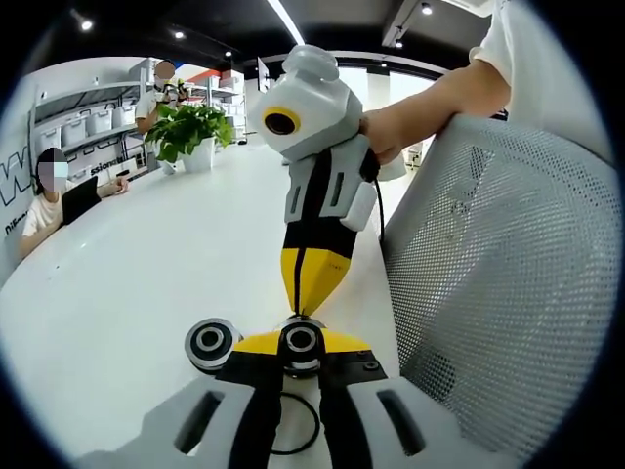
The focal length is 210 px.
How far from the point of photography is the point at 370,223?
30.0cm

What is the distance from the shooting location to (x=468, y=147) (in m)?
0.149

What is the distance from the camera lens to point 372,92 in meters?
4.298

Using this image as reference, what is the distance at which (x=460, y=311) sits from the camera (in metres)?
0.119

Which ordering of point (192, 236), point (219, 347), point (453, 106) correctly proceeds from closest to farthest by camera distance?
point (219, 347)
point (453, 106)
point (192, 236)

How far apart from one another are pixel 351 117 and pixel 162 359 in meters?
0.231

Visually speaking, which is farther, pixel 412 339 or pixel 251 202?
pixel 251 202

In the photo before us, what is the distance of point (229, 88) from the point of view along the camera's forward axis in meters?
3.243

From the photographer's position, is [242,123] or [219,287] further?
[242,123]

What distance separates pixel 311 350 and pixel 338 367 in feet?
0.149

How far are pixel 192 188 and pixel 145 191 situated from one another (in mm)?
273

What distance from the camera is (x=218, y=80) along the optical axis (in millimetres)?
2804

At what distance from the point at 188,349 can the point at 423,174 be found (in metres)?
0.288

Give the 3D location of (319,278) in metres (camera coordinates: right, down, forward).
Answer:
(0.008, 0.028, 0.135)

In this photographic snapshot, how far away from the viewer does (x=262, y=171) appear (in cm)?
60.6

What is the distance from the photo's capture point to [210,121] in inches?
24.13

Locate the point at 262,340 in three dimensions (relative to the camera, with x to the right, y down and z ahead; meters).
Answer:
(-0.024, 0.054, 0.097)
